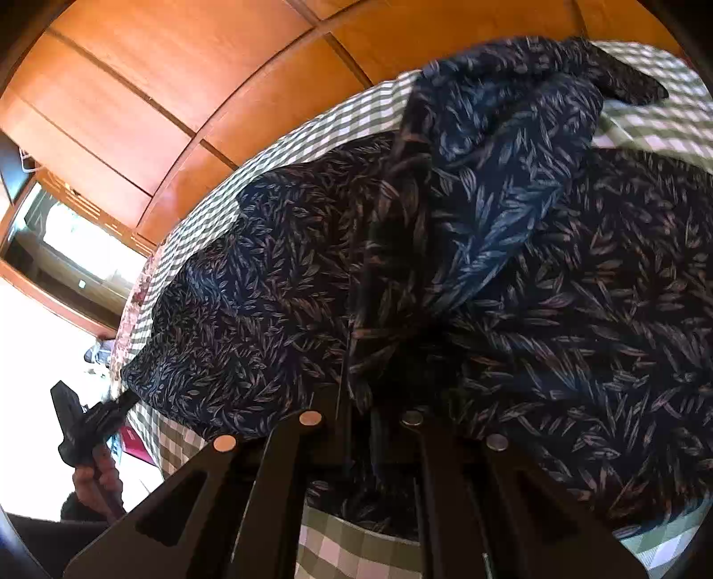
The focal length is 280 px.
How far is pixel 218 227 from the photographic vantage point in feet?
1.40

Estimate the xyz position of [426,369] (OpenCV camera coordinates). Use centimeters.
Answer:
(3.2, 3.0, 11.4)

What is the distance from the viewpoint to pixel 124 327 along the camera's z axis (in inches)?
25.65

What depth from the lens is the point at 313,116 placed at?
425 millimetres

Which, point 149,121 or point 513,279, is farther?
point 149,121

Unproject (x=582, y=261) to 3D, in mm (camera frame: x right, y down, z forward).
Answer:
(104, -17, 91)

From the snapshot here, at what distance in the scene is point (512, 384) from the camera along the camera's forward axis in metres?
0.09

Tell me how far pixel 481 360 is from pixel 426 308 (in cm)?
3.3

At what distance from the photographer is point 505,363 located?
100 mm

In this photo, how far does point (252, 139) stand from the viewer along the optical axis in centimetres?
49.4

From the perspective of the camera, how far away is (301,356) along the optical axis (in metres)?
0.16

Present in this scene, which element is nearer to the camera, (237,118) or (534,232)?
(534,232)

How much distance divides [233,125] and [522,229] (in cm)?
59.4

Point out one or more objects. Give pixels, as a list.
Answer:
- sheet [357, 552]

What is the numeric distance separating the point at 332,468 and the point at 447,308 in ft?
0.27

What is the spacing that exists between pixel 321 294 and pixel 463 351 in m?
0.09

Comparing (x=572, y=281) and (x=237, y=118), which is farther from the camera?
(x=237, y=118)

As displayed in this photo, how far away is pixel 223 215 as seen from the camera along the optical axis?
1.434ft
